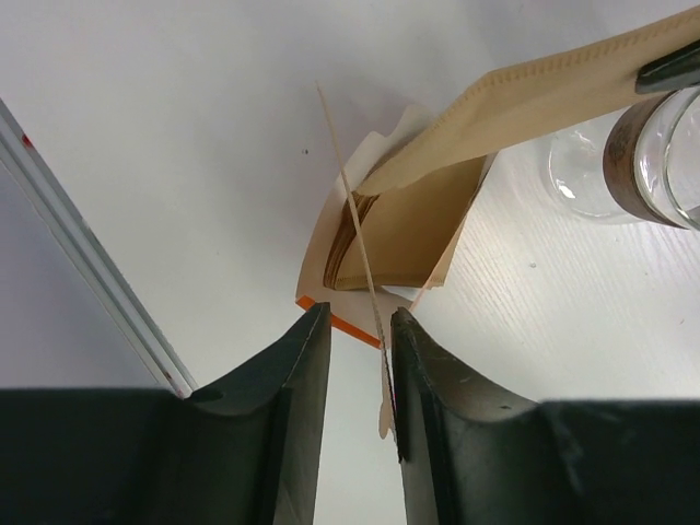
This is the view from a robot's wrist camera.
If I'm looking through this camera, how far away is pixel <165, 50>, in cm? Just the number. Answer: 31.7
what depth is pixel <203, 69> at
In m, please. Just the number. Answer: 0.317
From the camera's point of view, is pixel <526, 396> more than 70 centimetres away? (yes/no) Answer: no
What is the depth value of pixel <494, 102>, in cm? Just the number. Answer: 11.1
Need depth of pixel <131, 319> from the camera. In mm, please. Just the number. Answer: 398
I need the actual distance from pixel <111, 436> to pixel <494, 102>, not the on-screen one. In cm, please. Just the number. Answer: 11.1
